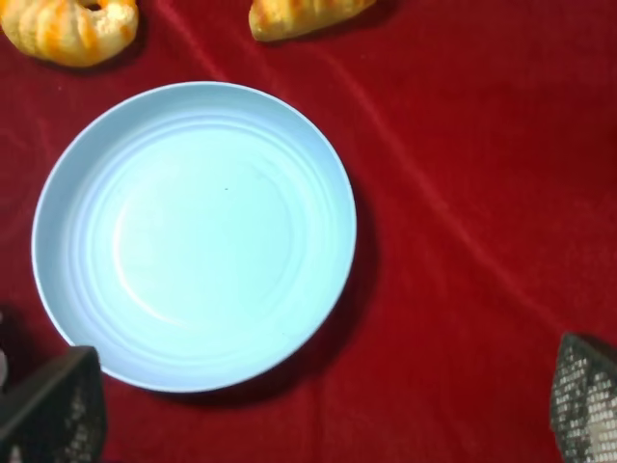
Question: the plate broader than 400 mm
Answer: No

